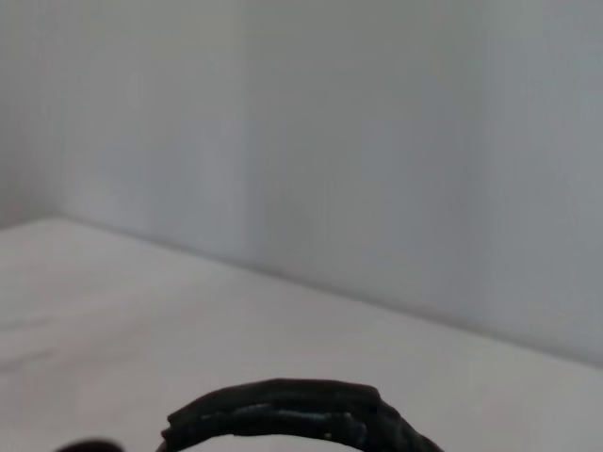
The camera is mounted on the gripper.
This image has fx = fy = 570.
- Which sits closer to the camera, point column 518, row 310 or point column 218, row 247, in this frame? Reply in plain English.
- Point column 518, row 310.
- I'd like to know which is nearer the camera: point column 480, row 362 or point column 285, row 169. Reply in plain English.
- Point column 480, row 362 is closest.
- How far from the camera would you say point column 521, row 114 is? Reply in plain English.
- Roughly 0.454m from the viewpoint.
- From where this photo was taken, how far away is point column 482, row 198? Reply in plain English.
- Maybe 0.499m.
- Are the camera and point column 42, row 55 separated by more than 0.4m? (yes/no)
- Yes
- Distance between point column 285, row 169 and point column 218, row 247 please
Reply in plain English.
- About 0.160m.
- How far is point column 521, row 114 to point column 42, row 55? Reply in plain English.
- I get 0.627m.
